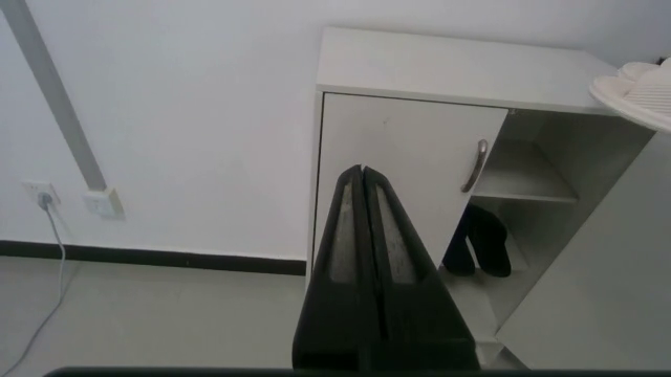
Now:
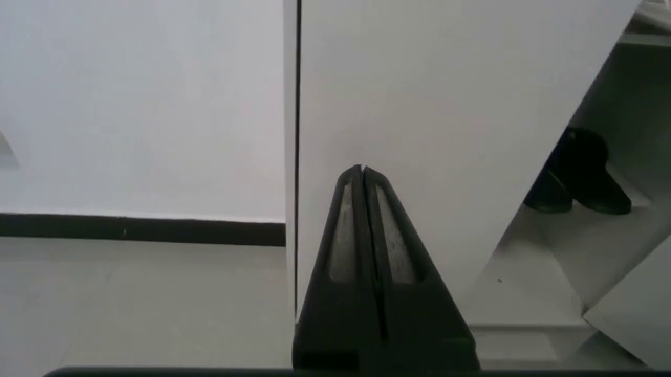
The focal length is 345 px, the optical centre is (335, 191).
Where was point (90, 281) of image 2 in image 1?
[167, 303]
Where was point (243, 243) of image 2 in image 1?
[275, 276]
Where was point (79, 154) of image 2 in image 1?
[157, 209]
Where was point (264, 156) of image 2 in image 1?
[293, 216]
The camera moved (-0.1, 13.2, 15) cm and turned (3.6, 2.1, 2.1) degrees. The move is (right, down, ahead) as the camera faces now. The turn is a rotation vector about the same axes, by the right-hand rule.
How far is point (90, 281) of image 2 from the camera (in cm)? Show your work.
Match in image 1: (167, 303)
Lens distortion: small
Without the rotation = (167, 303) rotated by (-3.6, -2.1, -2.1) degrees = (152, 337)
Shift in x = 152 - 90 = 62 px
Pixels from centre = 152 - 335 = -183 px
Depth = (focal length * move right - pixels from centre * move ahead) / shift = (345 * (-0.1) - (-183) * 15) / 62 = (-34.5 - (-2745)) / 62 = 2710.5 / 62 = 43.7 cm
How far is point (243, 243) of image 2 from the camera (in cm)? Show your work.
Match in image 1: (275, 276)
Lens distortion: small
Without the rotation = (275, 276) rotated by (-3.6, -2.1, -2.1) degrees = (264, 303)
Shift in y = 303 - 243 = 60 px
Pixels from centre = 303 - 191 = 112 px
Depth = (focal length * move down - pixels from centre * move ahead) / shift = (345 * 13.2 - 112 * 15) / 60 = (4554 - 1680) / 60 = 2874 / 60 = 47.9 cm
